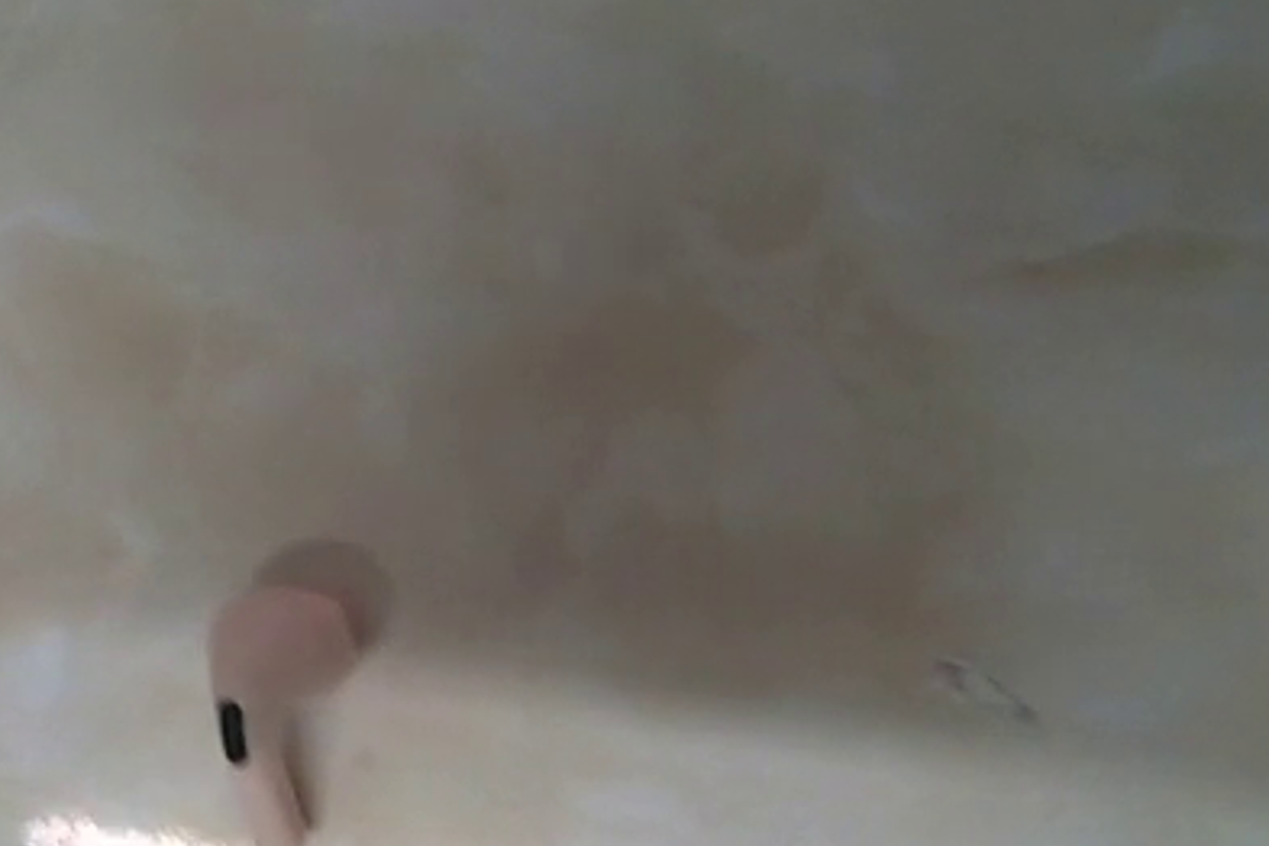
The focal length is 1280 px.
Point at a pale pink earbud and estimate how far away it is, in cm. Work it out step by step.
Location: (282, 650)
Opposite edges: (239, 796), (300, 589)
Apparent size = √((300 − 239)² + (796 − 589)²) = 216 px
Actual size ≈ 2.6 cm
Distance from the camera = focal length × actual size ÷ apparent size = 1280 × 2.6 ÷ 216 = 15.4 cm
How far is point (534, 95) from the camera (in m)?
0.137
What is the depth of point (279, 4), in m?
0.140
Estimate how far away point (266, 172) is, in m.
0.143
